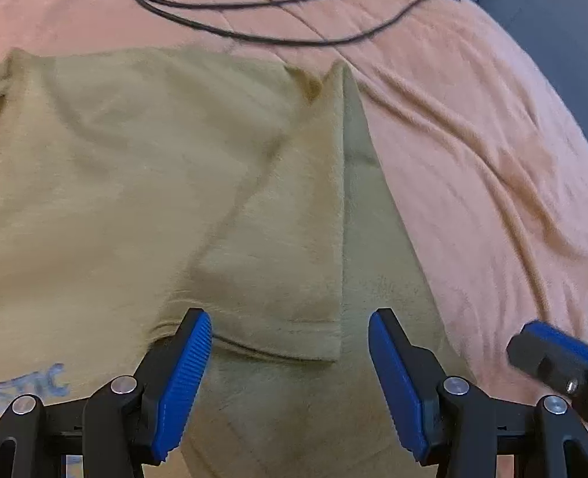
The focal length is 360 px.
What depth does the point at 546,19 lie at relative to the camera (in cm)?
78.6

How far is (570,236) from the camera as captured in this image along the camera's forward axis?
23.0 cm

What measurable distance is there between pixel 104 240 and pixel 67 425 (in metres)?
0.10

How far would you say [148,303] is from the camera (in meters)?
0.14

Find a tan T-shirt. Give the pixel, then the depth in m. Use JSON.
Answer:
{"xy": [98, 191], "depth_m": 0.152}

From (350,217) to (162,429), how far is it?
0.448ft

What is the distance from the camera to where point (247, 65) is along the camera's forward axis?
0.20 metres

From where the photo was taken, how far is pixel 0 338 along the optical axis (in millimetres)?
114

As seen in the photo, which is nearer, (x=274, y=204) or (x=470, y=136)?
(x=274, y=204)

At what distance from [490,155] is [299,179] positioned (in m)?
0.15

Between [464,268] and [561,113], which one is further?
[561,113]

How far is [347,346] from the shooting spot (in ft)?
0.50

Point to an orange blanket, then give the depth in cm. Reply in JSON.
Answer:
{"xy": [486, 122], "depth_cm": 24.0}

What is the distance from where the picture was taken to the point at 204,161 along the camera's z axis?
0.17 metres

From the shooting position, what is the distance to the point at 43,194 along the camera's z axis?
14.3 centimetres

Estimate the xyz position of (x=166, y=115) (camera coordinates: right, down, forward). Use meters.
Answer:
(-0.068, -0.065, 0.173)

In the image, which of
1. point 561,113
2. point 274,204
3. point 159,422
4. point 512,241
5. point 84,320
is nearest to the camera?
point 159,422

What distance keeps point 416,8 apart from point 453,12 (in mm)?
54

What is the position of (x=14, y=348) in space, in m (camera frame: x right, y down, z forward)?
(-0.121, 0.050, 0.115)
